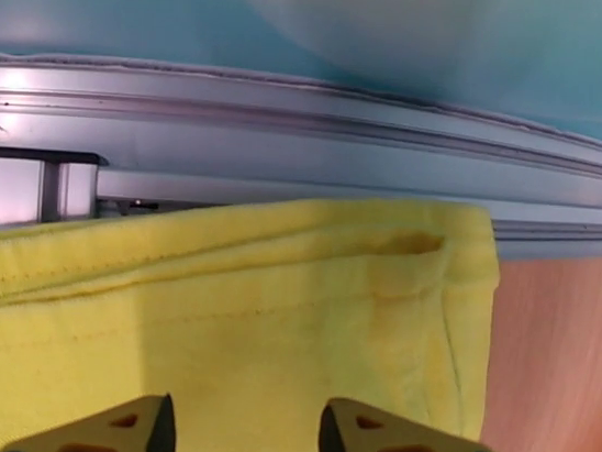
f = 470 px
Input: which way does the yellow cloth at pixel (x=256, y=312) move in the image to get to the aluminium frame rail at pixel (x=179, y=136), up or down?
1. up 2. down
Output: 1
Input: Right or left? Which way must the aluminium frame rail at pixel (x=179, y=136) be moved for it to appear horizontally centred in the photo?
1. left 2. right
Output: 2
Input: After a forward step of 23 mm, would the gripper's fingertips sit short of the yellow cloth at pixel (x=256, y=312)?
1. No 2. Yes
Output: 2
